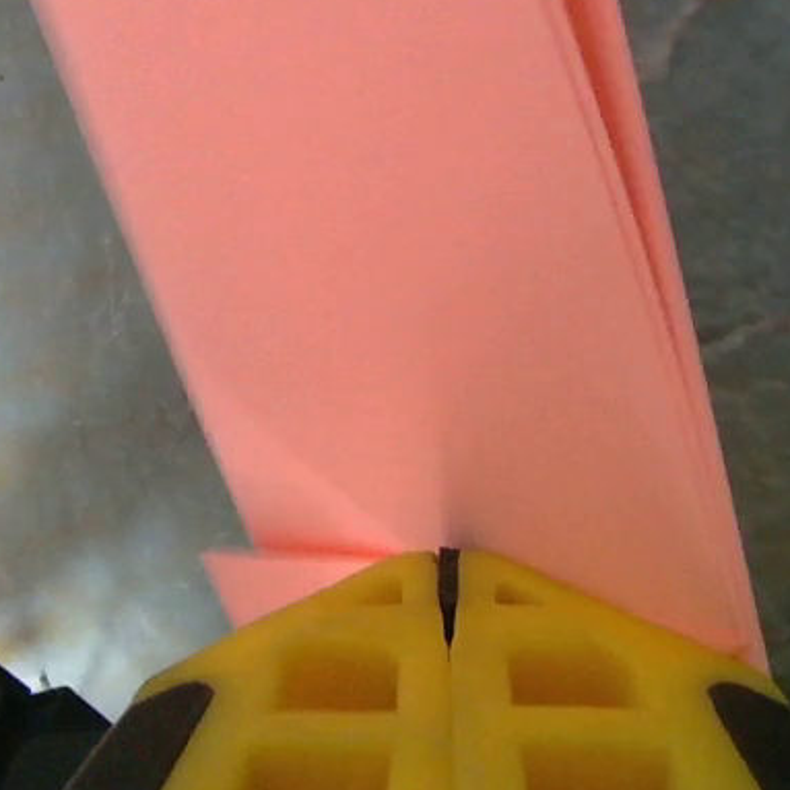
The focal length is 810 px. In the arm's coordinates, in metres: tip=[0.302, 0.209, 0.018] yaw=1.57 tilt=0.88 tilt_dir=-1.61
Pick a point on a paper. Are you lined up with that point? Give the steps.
Paper: pixel (335, 21)
Spot straight below the gripper: (467, 592)
Error right in the image ≈ -0.017 m
Error up in the image ≈ 0.062 m
Image right, in the arm's axes = (cos(yaw), sin(yaw)) = (cos(1.57), sin(1.57)) = (0.001, 1.000)
Image up, in the arm's axes = (-sin(yaw), cos(yaw)) = (-1.000, 0.001)
Move = error right × image right + error up × image up = -0.017 × (0.001, 1.000) + 0.062 × (-1.000, 0.001) = (-0.062, -0.017) m
Target = tip + move = (0.302, 0.209) + (-0.062, -0.017) = (0.240, 0.192) m
Length of the move = √((-0.062)² + (-0.017)²) = 0.064 m
Lined up (within 0.02 m)? 0.064 ≥ 0.02, so no
